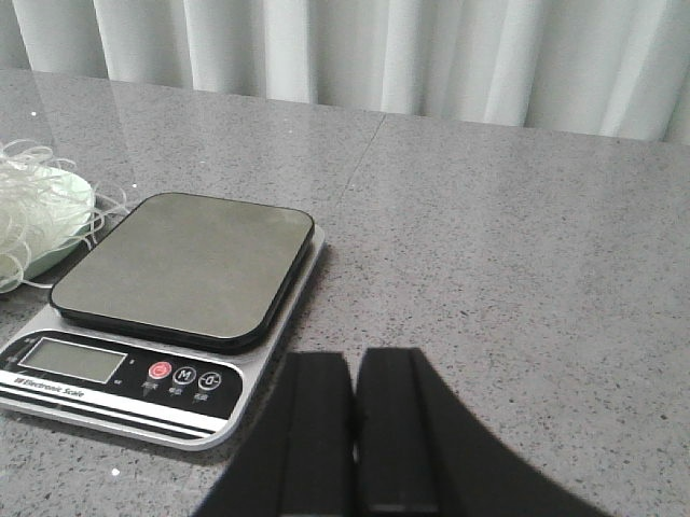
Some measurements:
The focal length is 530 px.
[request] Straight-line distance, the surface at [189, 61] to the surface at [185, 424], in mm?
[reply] 602 millimetres
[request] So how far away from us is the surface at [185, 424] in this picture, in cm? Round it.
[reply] 27 centimetres
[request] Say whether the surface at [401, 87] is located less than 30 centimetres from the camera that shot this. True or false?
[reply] False
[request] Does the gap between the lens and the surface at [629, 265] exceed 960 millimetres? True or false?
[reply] False
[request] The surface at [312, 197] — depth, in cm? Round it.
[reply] 50 centimetres
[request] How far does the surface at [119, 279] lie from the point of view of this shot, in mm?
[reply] 337 millimetres
